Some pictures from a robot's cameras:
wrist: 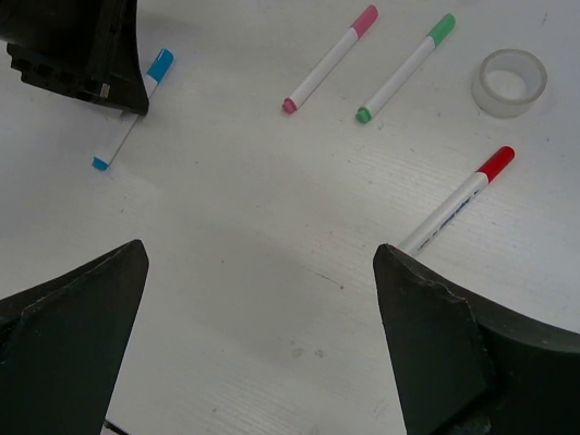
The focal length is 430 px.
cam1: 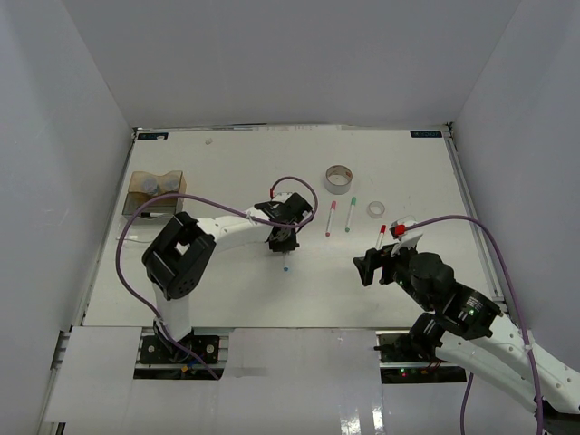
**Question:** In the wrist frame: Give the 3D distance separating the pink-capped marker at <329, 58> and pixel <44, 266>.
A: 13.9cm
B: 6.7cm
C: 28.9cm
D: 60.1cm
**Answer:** C

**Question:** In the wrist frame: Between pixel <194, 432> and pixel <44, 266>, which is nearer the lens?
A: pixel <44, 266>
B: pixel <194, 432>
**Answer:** B

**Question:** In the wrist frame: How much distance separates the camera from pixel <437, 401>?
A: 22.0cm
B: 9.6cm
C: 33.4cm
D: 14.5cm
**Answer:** B

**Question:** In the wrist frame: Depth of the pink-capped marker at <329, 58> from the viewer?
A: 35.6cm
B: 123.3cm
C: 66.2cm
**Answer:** A

